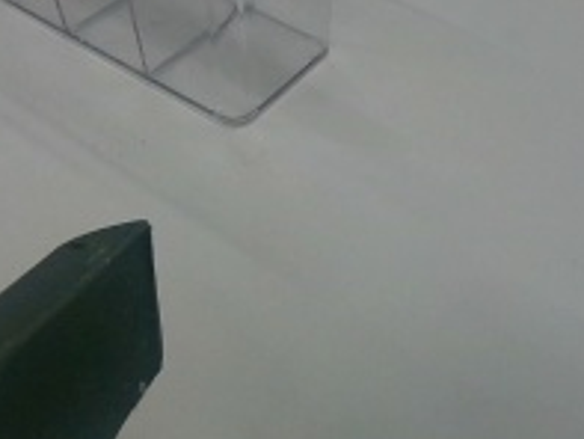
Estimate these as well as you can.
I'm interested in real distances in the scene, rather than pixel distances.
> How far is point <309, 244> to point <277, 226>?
0.5 inches
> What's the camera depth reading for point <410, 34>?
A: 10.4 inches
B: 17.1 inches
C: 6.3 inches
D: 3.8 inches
A
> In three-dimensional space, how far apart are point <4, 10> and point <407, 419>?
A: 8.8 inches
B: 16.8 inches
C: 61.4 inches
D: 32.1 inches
A
